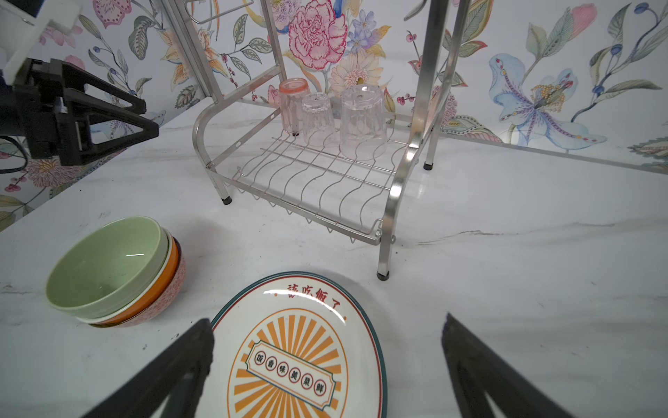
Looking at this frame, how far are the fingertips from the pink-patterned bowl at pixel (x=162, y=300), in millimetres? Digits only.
276
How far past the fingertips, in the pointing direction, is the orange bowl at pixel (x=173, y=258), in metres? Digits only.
0.169
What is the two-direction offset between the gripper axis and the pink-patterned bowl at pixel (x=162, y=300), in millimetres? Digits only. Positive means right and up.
-192, -142
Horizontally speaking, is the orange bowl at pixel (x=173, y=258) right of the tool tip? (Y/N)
N
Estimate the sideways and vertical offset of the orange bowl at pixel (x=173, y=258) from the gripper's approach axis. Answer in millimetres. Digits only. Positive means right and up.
-187, -107
